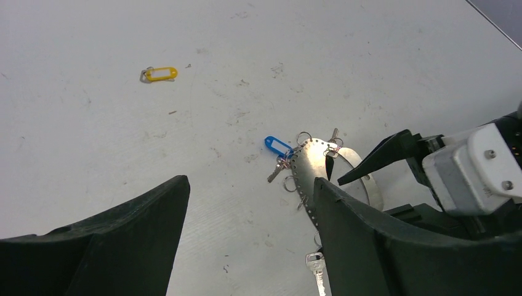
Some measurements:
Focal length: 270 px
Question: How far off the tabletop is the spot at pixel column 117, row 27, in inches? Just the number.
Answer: 0.0

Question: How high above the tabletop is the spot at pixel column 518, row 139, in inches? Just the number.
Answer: 7.9

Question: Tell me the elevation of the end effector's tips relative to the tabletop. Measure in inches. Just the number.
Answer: 8.7

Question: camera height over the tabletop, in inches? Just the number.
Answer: 14.3

